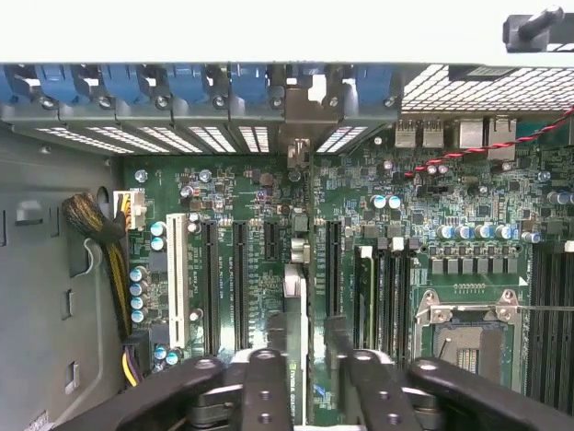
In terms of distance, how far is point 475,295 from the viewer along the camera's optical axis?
24.8 cm

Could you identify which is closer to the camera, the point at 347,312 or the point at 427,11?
the point at 427,11

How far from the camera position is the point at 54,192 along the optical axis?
171mm

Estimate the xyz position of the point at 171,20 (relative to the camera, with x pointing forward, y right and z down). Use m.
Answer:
(0.087, -0.028, -0.047)

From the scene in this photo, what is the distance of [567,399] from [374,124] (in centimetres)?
25.8

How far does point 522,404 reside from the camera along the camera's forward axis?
8.1 cm

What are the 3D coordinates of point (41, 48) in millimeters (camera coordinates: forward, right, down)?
(87, -59, -40)

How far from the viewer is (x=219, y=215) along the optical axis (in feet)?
0.788

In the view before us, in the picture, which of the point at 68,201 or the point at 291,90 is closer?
the point at 291,90

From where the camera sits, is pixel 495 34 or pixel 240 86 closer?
pixel 495 34

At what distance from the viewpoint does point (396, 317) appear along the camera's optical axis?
24.6cm

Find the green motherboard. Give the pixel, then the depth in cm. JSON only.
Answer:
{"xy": [434, 209], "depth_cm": 24.5}

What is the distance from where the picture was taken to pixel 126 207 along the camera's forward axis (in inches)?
8.25

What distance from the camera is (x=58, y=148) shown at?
0.573 feet

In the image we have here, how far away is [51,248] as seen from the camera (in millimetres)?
169

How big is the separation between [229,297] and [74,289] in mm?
93

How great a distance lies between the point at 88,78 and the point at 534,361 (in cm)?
31.2

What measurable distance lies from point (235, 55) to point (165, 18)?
0.018 meters
